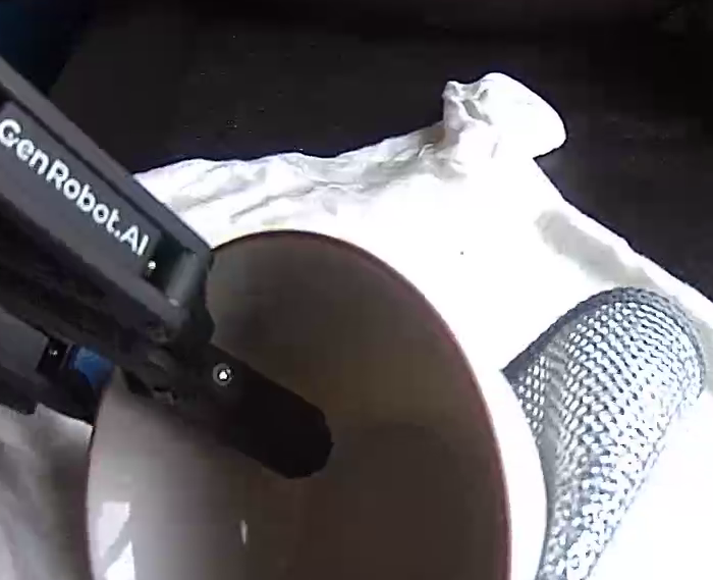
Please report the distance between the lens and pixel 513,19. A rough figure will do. 47 cm
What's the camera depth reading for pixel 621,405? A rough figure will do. 13 cm
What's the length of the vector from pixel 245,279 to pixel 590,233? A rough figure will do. 19 cm
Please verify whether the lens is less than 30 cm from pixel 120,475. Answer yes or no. Yes
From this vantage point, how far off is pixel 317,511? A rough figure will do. 16 cm
